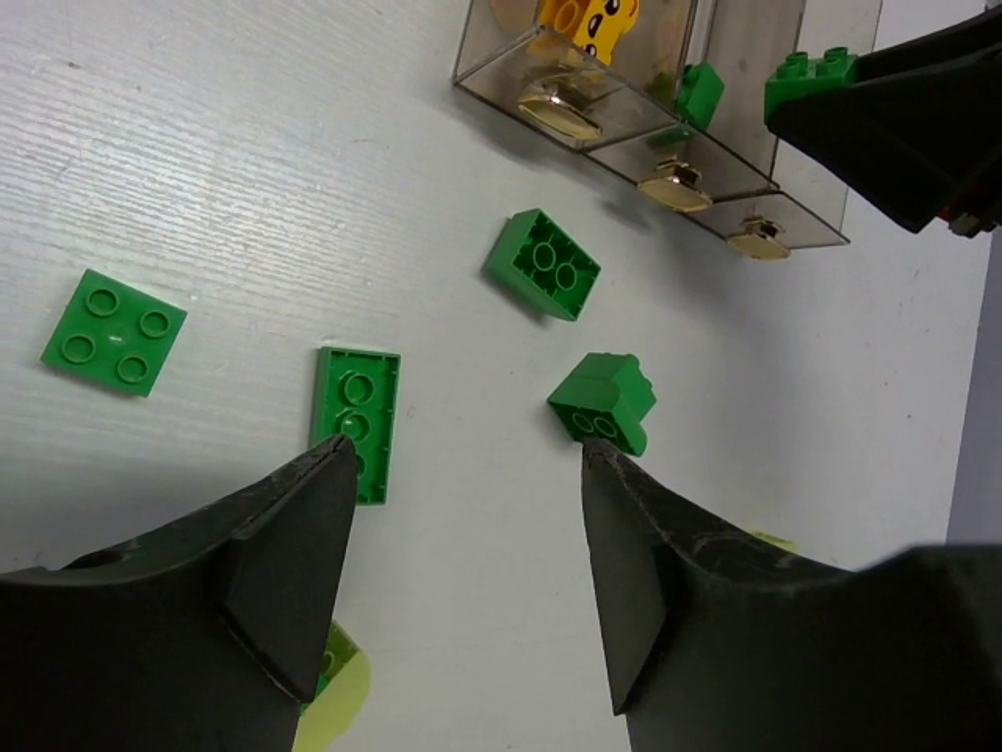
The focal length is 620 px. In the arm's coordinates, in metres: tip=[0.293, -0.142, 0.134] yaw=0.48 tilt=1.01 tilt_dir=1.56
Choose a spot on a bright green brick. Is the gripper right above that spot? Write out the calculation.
Bright green brick: at (356, 379)
Where the gripper would land: (296, 412)
Offset right in the picture ~ 0.023 m
Offset up in the picture ~ 0.013 m
Picture right, in the arm's axes = (cos(yaw), sin(yaw)) = (cos(0.48), sin(0.48)) = (0.887, 0.462)
Picture up, in the arm's axes = (-sin(yaw), cos(yaw)) = (-0.462, 0.887)
Move = offset right * picture right + offset up * picture up = 0.023 * (0.887, 0.462) + 0.013 * (-0.462, 0.887) = (0.014, 0.022) m
New position = tip + move = (0.293, -0.142) + (0.014, 0.022) = (0.307, -0.120) m
Distance to move = sqrt(0.014**2 + 0.022**2) = 0.026 m
Lined up (within 0.02 m)? 0.026 >= 0.02, so no
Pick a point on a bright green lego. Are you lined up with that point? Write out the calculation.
Bright green lego: at (537, 262)
Where the gripper would land: (296, 412)
Offset right in the picture ~ 0.110 m
Offset up in the picture ~ 0.067 m
Picture right, in the arm's axes = (cos(yaw), sin(yaw)) = (cos(0.48), sin(0.48)) = (0.887, 0.462)
Picture up, in the arm's axes = (-sin(yaw), cos(yaw)) = (-0.462, 0.887)
Move = offset right * picture right + offset up * picture up = 0.110 * (0.887, 0.462) + 0.067 * (-0.462, 0.887) = (0.067, 0.110) m
New position = tip + move = (0.293, -0.142) + (0.067, 0.110) = (0.360, -0.032) m
Distance to move = sqrt(0.067**2 + 0.110**2) = 0.129 m
Lined up (within 0.02 m)? 0.129 >= 0.02, so no
